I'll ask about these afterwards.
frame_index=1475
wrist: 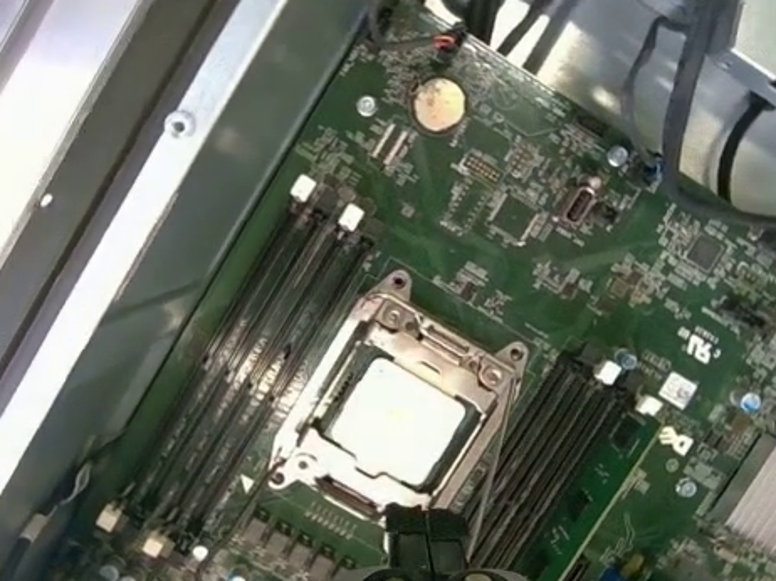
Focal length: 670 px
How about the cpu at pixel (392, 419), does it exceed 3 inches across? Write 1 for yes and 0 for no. 0
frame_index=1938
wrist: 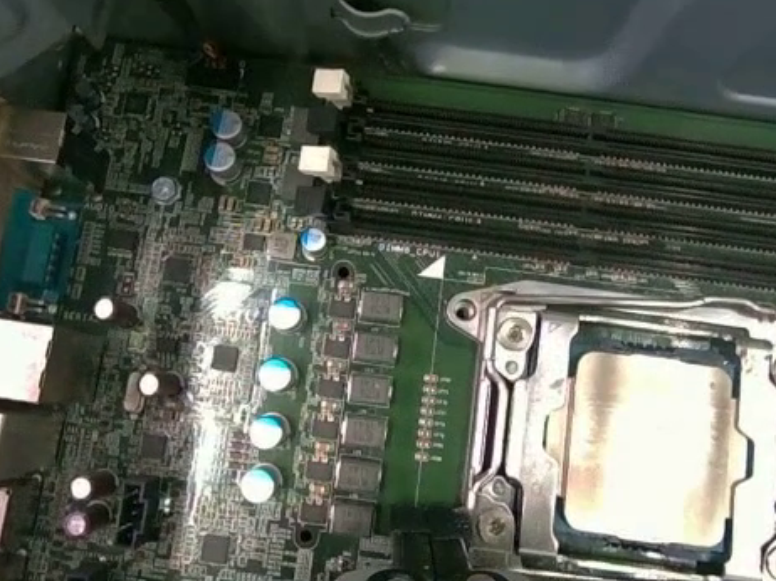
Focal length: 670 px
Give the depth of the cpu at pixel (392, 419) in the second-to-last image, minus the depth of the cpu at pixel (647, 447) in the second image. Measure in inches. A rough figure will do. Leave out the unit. 4
